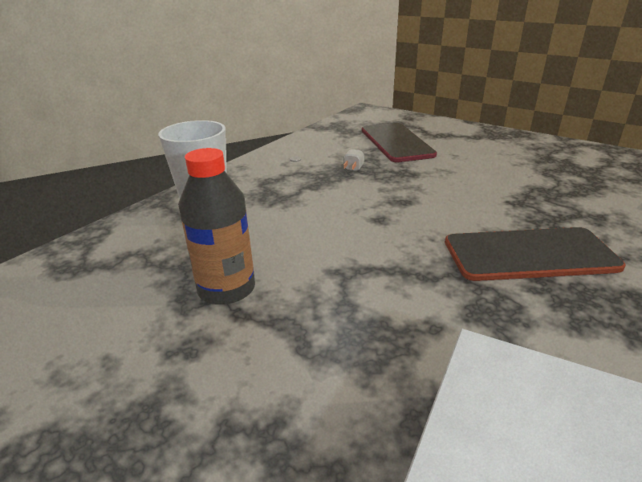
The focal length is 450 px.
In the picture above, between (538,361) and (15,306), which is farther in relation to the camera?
(15,306)

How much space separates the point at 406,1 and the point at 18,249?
193.7 cm

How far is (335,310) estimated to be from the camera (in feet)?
1.31

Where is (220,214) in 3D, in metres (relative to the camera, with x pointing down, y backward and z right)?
(-0.022, -0.363, -0.081)

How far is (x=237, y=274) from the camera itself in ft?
1.31

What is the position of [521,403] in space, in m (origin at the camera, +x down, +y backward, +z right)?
(0.085, -0.237, 0.105)

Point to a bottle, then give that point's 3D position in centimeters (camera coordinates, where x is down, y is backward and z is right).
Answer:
[216,230], at (-0.9, -36.9, -8.5)

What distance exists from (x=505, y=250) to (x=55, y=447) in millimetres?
412

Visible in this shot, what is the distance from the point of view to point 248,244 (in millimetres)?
402

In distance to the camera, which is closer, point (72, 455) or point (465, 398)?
point (465, 398)

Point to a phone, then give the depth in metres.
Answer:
(531, 254), 0.451 metres

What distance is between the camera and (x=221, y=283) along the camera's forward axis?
0.40 metres

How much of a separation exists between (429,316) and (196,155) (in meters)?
0.24

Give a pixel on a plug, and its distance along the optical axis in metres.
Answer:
(353, 160), 0.643 metres

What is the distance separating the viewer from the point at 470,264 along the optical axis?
43.8cm

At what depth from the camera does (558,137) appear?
0.75 metres

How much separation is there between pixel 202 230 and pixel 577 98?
809mm

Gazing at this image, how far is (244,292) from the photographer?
0.41 m

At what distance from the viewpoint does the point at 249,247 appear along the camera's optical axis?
0.41 metres

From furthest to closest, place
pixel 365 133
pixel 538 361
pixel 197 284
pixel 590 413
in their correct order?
1. pixel 365 133
2. pixel 197 284
3. pixel 538 361
4. pixel 590 413
